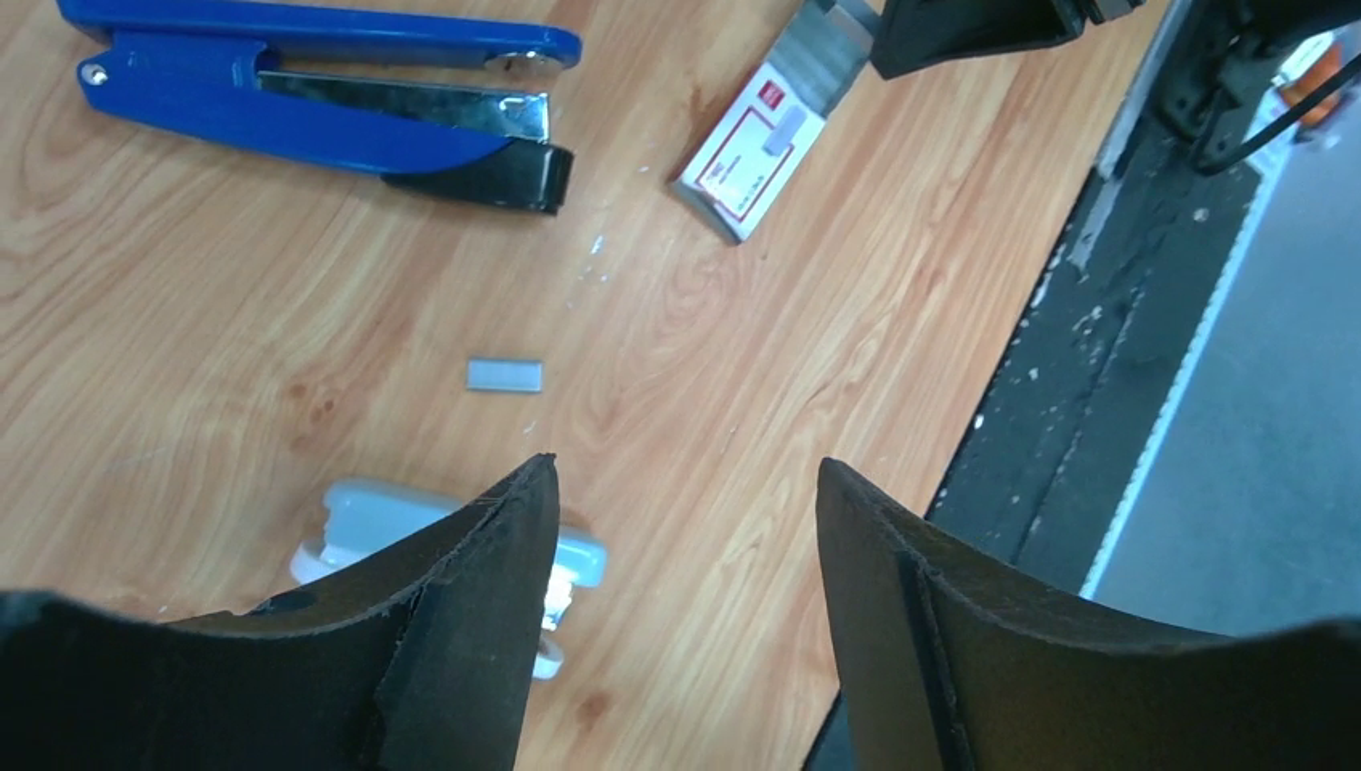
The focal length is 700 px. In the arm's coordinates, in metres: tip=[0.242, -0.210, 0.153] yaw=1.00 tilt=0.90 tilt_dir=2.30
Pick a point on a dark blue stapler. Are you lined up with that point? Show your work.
Dark blue stapler: at (186, 76)
Going straight down, the gripper lands at: (574, 421)
Gap right in the image ≈ -0.126 m
Gap up in the image ≈ 0.111 m
Image right, in the arm's axes = (cos(yaw), sin(yaw)) = (cos(1.00), sin(1.00)) = (0.540, 0.841)
Image up, in the arm's axes = (-sin(yaw), cos(yaw)) = (-0.841, 0.540)
Move = gap right × image right + gap up × image up = -0.126 × (0.540, 0.841) + 0.111 × (-0.841, 0.540) = (-0.161, -0.046) m
Goal = tip + move = (0.242, -0.210) + (-0.161, -0.046) = (0.081, -0.256) m
Length of the move = √((-0.161)² + (-0.046)²) = 0.167 m
Lined up (within 0.02 m)? 0.167 ≥ 0.02, so no
